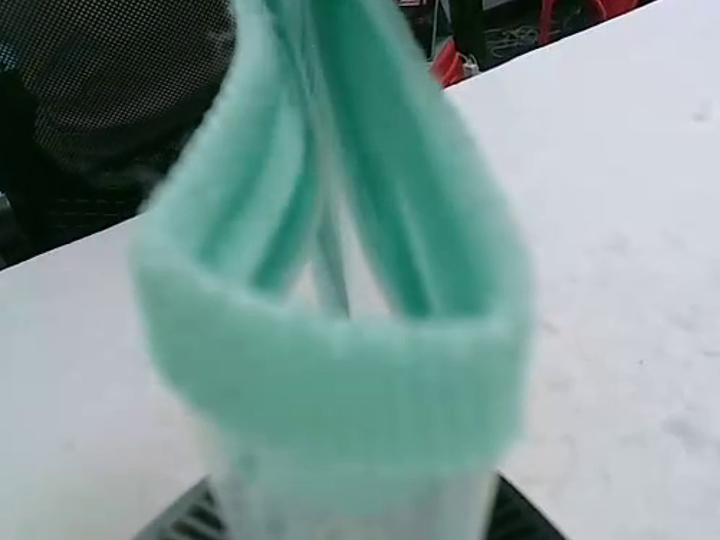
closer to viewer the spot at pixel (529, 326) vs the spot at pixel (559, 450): The spot at pixel (559, 450)
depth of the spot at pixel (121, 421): 34 cm
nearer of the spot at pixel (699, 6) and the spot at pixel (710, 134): The spot at pixel (710, 134)
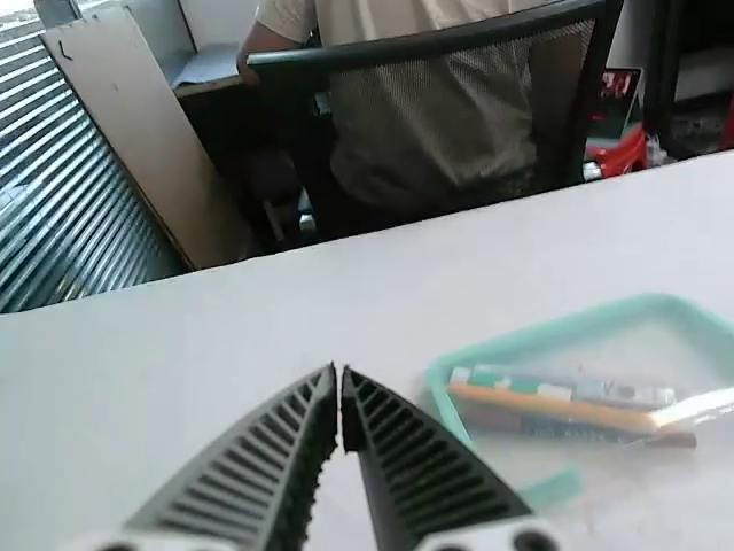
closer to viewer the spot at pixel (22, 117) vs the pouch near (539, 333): The pouch near (539, 333)
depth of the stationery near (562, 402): 36 cm
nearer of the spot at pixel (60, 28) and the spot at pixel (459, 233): The spot at pixel (459, 233)
